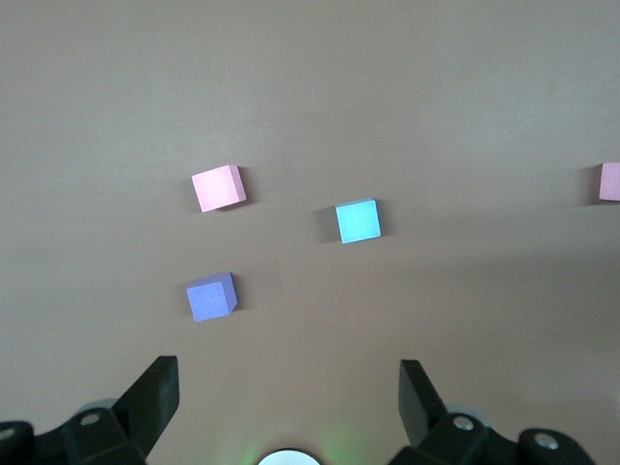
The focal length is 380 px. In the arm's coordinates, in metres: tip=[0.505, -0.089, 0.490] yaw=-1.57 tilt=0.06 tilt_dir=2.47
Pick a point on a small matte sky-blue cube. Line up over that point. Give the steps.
Small matte sky-blue cube: pixel (358, 217)
Going straight down, the gripper lands at: (317, 234)
Error right in the image: about 0.067 m
Error up in the image: about 0.034 m
Image right, in the arm's axes = (cos(yaw), sin(yaw)) = (cos(-1.57), sin(-1.57)) = (0.001, -1.000)
Image up, in the arm's axes = (-sin(yaw), cos(yaw)) = (1.000, 0.001)
Move = error right * image right + error up * image up = 0.067 * (0.001, -1.000) + 0.034 * (1.000, 0.001) = (0.034, -0.067) m
Target = tip + move = (0.505, -0.089) + (0.034, -0.067) = (0.539, -0.156) m
Length of the move = sqrt(0.034^2 + (-0.067)^2) = 0.075 m
Lined up before the move (within 0.02 m)? 0.075 >= 0.02, so no
